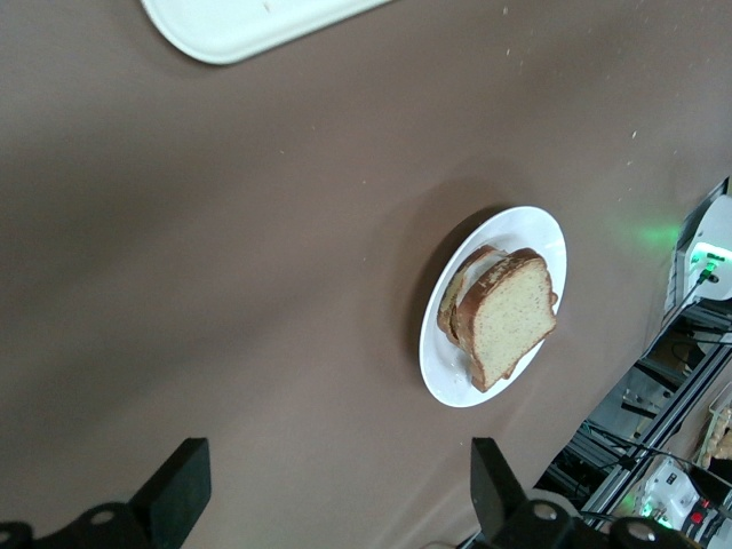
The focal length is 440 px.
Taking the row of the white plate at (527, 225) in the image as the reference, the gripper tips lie below it.
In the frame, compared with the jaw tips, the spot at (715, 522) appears lower.
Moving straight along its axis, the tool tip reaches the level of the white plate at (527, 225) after 29.4 cm.
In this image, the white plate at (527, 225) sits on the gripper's right.
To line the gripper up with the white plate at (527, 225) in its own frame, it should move 17.0 cm right and 9.1 cm up.
